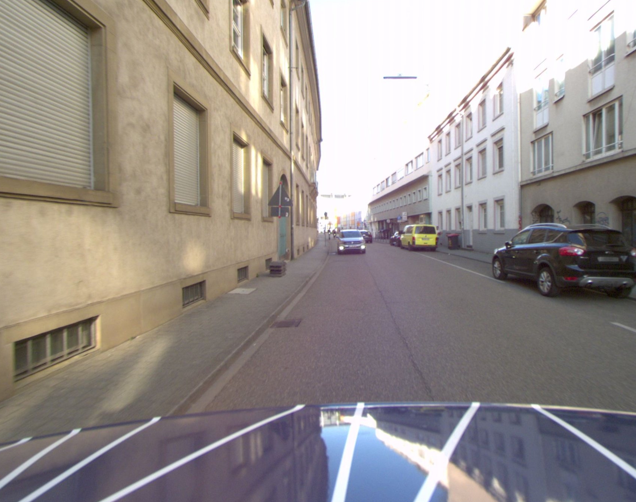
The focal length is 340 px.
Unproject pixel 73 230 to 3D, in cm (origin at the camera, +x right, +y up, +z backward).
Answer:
(-265, 25, -415)

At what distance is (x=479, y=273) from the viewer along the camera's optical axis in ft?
39.2

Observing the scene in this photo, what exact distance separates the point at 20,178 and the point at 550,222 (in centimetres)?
1568

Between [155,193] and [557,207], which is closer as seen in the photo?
[155,193]

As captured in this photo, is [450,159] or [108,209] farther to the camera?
[450,159]

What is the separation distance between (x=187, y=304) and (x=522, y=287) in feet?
27.6

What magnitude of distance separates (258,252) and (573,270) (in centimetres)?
861

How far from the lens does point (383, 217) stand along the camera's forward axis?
51786mm

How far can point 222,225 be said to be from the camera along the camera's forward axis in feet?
27.2

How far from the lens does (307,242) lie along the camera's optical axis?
2385 cm

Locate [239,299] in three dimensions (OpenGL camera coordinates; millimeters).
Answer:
(-1765, -1112, -8412)

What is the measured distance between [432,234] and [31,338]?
21.9 m

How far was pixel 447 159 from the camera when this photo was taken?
82.8ft

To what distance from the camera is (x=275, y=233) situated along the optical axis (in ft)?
44.5

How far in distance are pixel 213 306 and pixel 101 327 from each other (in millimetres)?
3177

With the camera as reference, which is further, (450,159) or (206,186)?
(450,159)

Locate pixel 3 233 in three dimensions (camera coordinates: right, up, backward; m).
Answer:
(-2.75, 0.18, -3.42)

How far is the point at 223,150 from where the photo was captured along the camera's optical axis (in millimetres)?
8292

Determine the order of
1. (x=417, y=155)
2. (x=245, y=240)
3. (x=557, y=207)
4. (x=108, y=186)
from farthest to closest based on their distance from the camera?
(x=417, y=155) > (x=557, y=207) > (x=245, y=240) > (x=108, y=186)

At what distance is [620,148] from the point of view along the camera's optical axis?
8425 millimetres

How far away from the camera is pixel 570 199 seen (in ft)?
35.2

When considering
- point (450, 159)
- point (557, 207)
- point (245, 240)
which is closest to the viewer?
point (245, 240)

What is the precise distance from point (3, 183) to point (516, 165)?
1673cm
